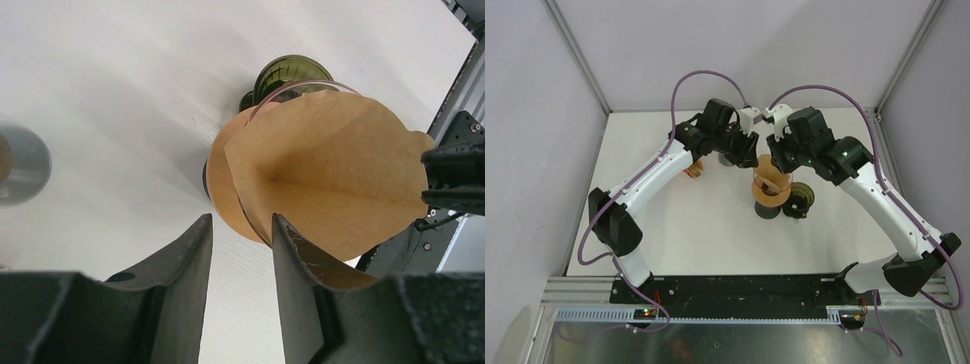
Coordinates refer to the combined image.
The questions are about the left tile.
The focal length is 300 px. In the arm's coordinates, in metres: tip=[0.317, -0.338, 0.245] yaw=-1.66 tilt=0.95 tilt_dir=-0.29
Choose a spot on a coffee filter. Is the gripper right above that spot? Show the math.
Coffee filter: pixel (334, 174)
Going straight down, the gripper lands at: (241, 219)
Error right in the picture ≈ 0.073 m
Error up in the picture ≈ 0.027 m
Picture right, in the arm's axes = (cos(yaw), sin(yaw)) = (cos(-1.66), sin(-1.66)) = (-0.089, -0.996)
Picture up, in the arm's axes = (-sin(yaw), cos(yaw)) = (0.996, -0.089)
Move = error right × picture right + error up × picture up = 0.073 × (-0.089, -0.996) + 0.027 × (0.996, -0.089) = (0.020, -0.075) m
Goal = tip + move = (0.317, -0.338) + (0.020, -0.075) = (0.337, -0.413) m
Length of the move = √(0.020² + (-0.075)²) = 0.078 m
Lined up (within 0.02 m)? 0.078 ≥ 0.02, so no
